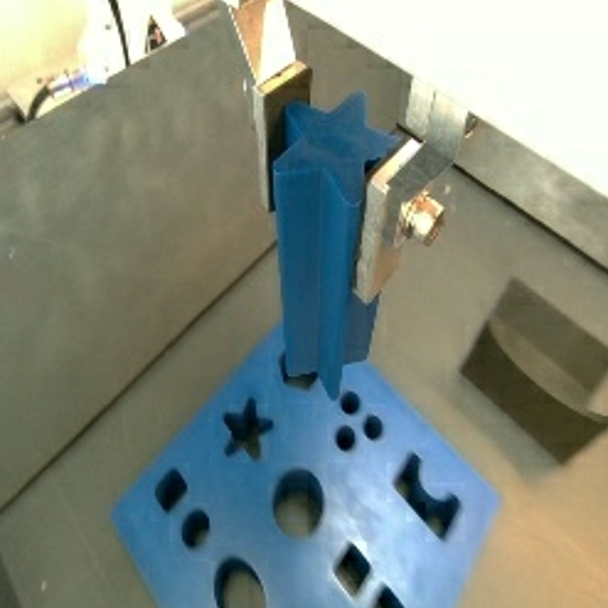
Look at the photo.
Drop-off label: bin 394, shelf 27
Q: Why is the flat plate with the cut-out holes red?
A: It isn't red; it's blue.
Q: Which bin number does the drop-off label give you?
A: Bin 394
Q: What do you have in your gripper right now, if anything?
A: I'm holding a long blue star-shaped piece between the two metal jaws.
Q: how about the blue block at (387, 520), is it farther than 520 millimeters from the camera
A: no
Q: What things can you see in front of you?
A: I can see metal gripper jaws, a blue star-shaped piece, a blue plate with variously shaped holes, a dark block with a curved cut-out, and grey walls around them.
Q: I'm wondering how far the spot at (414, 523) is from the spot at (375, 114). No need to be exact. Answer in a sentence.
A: My estimate is 469 millimeters.
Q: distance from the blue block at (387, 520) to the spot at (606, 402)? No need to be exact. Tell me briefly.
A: Best guess: 284 millimeters.
